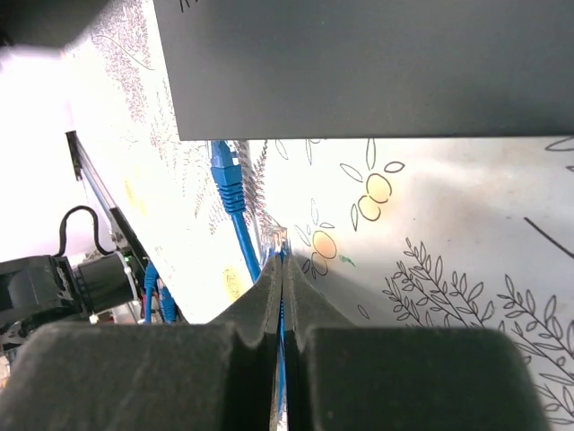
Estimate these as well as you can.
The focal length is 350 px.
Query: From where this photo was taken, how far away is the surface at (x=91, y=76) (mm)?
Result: Around 363 millimeters.
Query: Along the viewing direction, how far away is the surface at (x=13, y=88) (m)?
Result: 0.500 meters.
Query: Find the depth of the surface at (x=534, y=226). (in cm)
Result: That's 7.6 centimeters.
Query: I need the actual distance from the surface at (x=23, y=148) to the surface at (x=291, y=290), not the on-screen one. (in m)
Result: It comes to 0.625 meters.
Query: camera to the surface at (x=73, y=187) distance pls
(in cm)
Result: Looks like 63.5 centimeters.
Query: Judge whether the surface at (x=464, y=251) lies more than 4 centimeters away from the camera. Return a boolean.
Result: true
